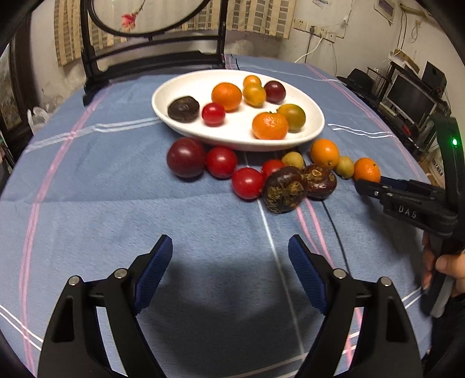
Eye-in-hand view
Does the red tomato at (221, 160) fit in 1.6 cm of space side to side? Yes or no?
No

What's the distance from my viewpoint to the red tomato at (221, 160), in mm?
About 167 mm

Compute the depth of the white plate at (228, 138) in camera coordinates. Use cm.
About 16.0 cm

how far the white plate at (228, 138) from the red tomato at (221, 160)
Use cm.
About 2.2 cm

